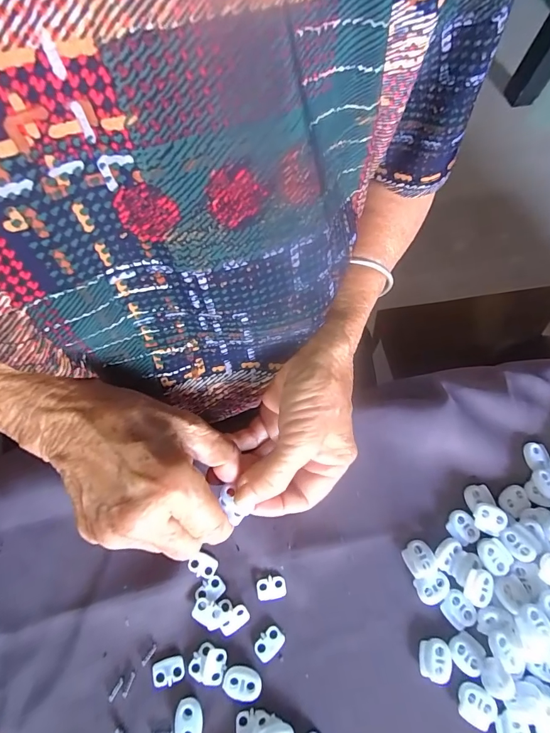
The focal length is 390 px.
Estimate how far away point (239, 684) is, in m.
0.23
